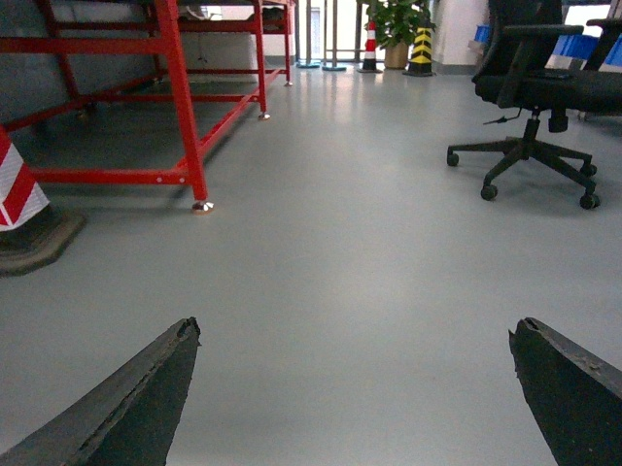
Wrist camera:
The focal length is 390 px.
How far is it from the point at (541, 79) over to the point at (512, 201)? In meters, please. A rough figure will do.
Somewhere around 0.47 meters.
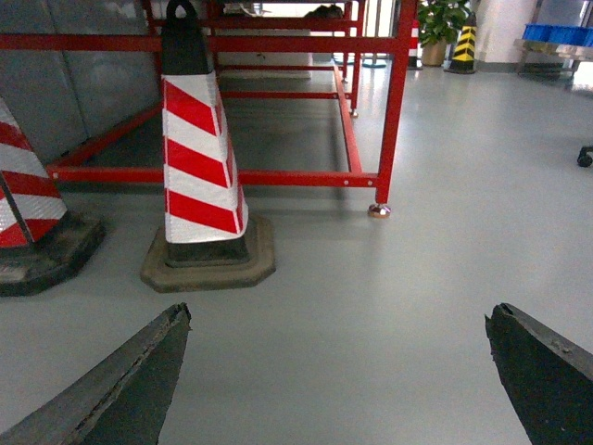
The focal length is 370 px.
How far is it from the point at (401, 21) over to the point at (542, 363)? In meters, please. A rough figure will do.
Somewhere around 1.12 meters.
